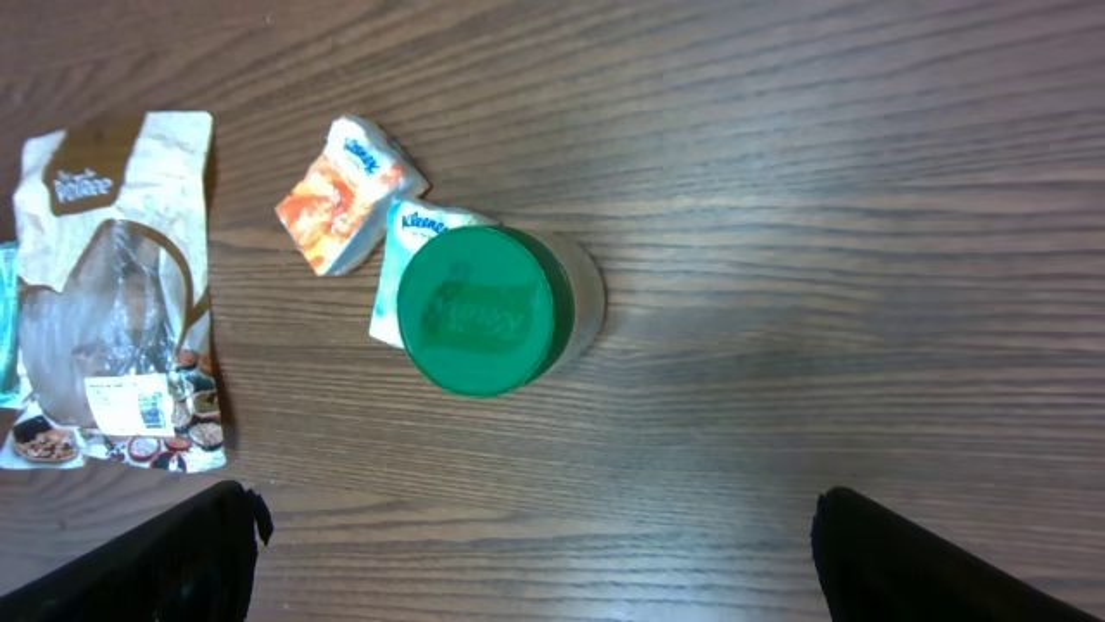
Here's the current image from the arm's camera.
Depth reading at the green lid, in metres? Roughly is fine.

0.21 m

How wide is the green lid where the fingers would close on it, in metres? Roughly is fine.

0.07 m

